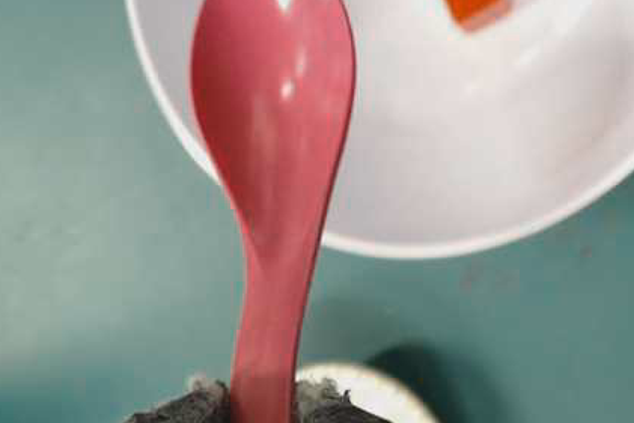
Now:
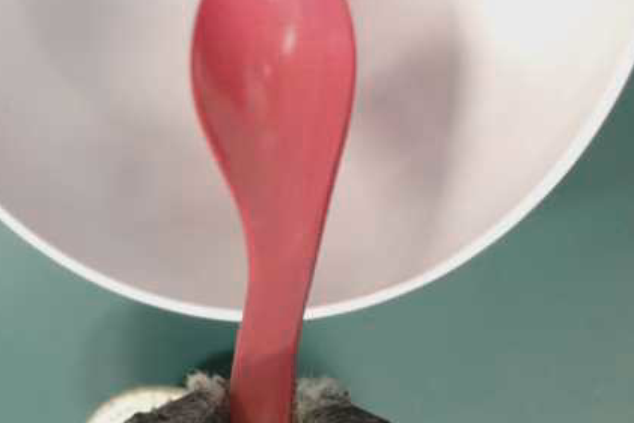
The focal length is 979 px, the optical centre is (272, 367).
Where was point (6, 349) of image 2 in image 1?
[201, 346]
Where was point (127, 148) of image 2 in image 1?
hidden
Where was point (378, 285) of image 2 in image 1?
[526, 219]
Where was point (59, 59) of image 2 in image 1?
hidden
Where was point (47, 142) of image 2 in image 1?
hidden
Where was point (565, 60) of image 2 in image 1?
out of view
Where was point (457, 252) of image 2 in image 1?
[596, 183]
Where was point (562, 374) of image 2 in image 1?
out of view
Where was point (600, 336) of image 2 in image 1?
out of view
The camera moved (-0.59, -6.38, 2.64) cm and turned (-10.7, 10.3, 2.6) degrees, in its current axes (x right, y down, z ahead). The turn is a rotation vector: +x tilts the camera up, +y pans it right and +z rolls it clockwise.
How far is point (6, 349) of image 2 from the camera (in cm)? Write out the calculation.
In image 1: (201, 346)
Lens distortion: small
Corrected for the turn = (201, 346) rotated by (10.7, -10.3, -2.6) degrees = (10, 164)
Parallax in y = 164 - 349 = -185 px
Pixels from centre = 164 - 367 = -203 px
Depth = (focal length × move down - pixels from centre × move ahead) / parallax = (979 × (-6.38) - (-203) × 2.64) / (-185) = (-6246.02 - (-535.92)) / (-185) = -5710.1 / (-185) = 30.9 cm
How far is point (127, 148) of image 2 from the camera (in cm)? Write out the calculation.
In image 1: hidden, so can't triangulate
Depth by eye ≈ 23.1 cm
